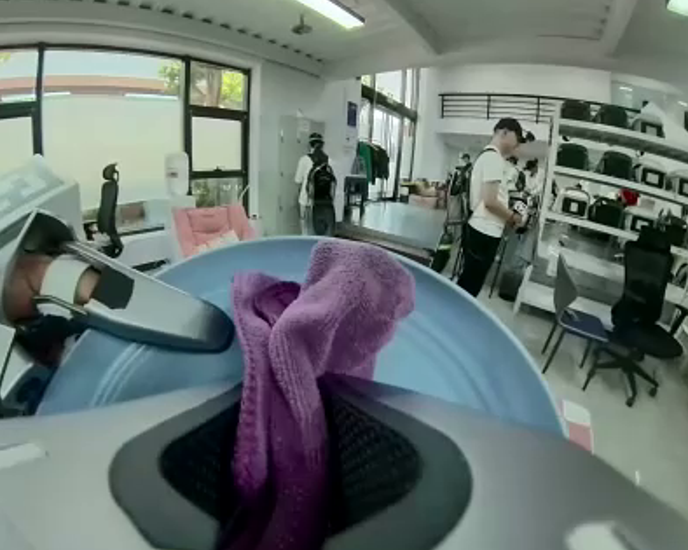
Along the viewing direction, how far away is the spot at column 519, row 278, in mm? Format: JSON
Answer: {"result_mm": 2592}
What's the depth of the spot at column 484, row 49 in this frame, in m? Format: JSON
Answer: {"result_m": 2.263}
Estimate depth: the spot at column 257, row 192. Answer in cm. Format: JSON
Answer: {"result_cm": 343.6}
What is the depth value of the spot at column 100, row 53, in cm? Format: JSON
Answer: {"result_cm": 147.1}
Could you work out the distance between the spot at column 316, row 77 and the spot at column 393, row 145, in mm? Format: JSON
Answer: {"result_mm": 2680}
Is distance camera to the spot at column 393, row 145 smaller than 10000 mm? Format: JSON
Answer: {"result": true}
